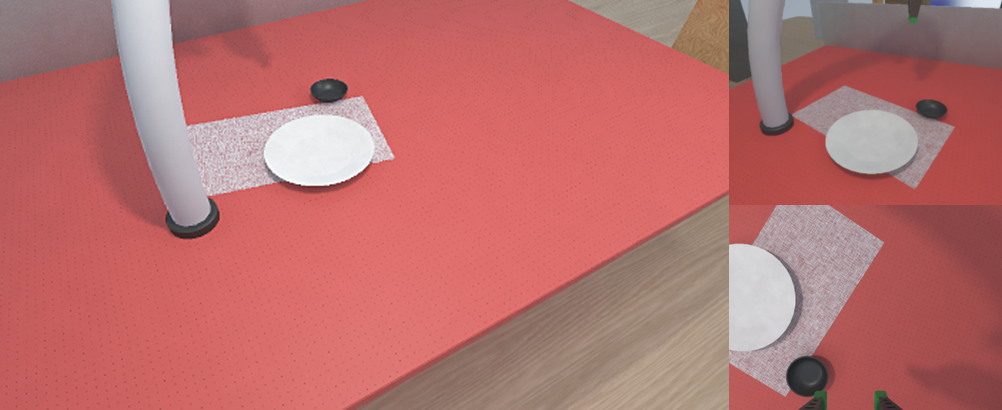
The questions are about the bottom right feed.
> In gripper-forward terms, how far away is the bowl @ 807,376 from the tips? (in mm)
246 mm.
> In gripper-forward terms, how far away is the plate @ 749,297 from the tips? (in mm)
243 mm.
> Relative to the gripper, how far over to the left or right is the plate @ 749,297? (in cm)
Left: 22.7 cm.
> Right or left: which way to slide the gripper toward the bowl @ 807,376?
Left.
